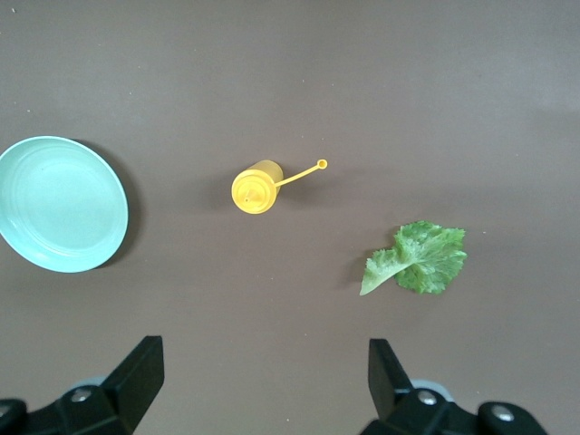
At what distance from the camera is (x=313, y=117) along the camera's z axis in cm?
48.2

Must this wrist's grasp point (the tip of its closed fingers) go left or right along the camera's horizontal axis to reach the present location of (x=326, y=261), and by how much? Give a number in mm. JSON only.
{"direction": "right", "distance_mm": 63}

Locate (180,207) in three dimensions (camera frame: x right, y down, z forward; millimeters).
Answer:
(-164, -16, 516)

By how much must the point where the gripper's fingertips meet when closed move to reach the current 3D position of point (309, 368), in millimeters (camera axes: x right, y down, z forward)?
(39, 188, 415)

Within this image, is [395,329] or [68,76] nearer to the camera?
[68,76]

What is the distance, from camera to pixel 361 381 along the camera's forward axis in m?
0.584

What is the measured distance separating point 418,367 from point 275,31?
1.821 ft

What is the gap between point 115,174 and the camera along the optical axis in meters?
0.483

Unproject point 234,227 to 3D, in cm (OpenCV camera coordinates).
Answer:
(-8.6, 1.2, 52.1)

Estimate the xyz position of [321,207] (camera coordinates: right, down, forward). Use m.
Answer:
(0.042, -0.017, 0.512)

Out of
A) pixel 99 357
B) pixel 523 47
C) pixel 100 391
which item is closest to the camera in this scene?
pixel 100 391

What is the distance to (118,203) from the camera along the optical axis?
50.3 cm

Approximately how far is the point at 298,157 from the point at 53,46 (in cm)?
36.1

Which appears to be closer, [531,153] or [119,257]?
[531,153]

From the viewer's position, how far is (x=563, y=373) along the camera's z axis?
22.56 inches

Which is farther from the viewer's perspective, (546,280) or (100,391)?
(546,280)

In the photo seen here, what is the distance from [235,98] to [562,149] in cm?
46.2

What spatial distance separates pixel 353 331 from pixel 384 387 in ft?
1.510

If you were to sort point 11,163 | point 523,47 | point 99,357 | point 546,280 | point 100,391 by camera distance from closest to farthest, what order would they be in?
point 100,391 → point 523,47 → point 11,163 → point 546,280 → point 99,357

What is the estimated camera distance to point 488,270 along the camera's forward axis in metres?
0.532

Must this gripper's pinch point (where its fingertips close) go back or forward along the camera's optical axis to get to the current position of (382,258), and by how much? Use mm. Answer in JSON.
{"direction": "forward", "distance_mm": 342}

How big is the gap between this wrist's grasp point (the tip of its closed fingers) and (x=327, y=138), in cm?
37.2

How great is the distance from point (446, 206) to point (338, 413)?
0.394 meters

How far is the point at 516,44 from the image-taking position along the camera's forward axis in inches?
17.94

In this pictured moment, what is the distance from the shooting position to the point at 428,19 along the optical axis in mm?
450

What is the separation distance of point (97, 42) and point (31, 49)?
9.1 cm

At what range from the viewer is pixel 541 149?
48.7cm
